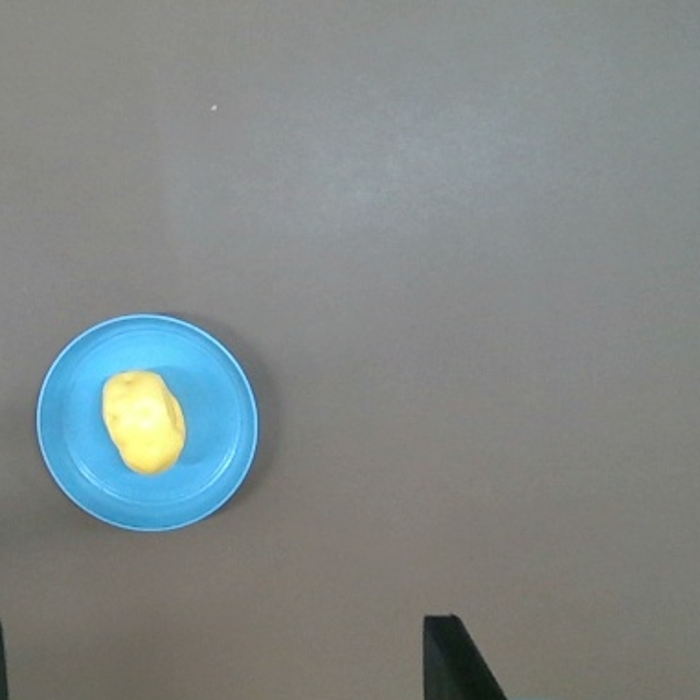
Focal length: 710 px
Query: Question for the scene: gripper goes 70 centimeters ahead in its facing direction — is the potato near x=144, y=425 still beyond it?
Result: nope
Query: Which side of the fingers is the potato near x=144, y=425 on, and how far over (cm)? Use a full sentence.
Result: Laterally, the potato near x=144, y=425 lies away from the gripper tips by 8.2 centimeters left.
